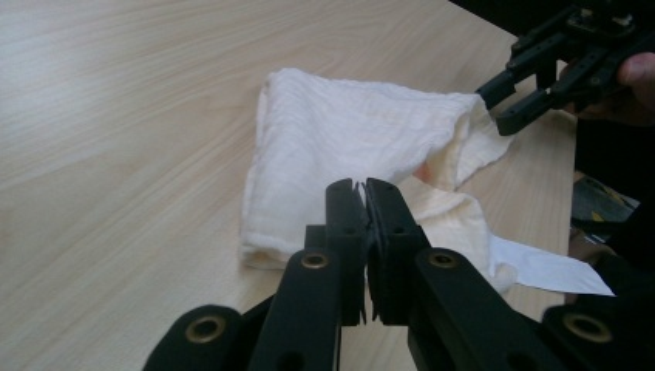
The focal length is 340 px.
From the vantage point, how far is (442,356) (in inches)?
2.48

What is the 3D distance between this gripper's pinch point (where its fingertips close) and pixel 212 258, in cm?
8.5

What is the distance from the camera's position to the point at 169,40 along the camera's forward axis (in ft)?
0.843

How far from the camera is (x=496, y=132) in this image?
0.295 m

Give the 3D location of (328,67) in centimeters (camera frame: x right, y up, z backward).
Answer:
(0.0, 10.3, -29.2)

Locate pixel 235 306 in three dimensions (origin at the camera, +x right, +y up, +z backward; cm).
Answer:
(-4.1, -5.4, -15.0)

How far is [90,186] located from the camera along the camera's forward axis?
0.166 meters

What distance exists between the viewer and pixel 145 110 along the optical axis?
8.11 inches

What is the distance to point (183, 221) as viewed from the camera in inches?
6.61

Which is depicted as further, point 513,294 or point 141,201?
point 513,294

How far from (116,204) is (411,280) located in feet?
0.501

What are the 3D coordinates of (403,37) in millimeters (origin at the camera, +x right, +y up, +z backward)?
(86, 167, -376)

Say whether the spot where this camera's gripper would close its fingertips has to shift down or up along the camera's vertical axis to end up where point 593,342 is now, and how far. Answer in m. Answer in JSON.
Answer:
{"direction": "down", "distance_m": 0.016}

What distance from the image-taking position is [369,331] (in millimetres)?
160

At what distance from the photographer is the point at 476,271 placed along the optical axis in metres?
0.067

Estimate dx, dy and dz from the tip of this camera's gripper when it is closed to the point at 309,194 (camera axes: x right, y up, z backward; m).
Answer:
(-0.019, 0.003, -0.061)

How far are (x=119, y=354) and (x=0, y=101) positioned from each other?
0.159m

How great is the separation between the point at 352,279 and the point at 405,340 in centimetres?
10.6

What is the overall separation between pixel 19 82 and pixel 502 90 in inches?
13.78

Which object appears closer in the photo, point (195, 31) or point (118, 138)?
point (118, 138)

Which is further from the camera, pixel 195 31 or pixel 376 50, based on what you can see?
pixel 376 50

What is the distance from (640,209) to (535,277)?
34.2cm

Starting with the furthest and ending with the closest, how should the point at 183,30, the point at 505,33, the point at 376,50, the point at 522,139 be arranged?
the point at 505,33 → the point at 376,50 → the point at 522,139 → the point at 183,30

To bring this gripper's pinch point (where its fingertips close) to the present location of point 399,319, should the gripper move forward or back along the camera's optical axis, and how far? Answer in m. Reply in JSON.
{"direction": "back", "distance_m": 0.036}

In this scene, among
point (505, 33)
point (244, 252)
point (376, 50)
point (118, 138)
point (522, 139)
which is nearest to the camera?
point (244, 252)

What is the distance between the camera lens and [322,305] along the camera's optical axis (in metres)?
0.058

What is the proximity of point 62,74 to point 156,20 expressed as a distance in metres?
0.094
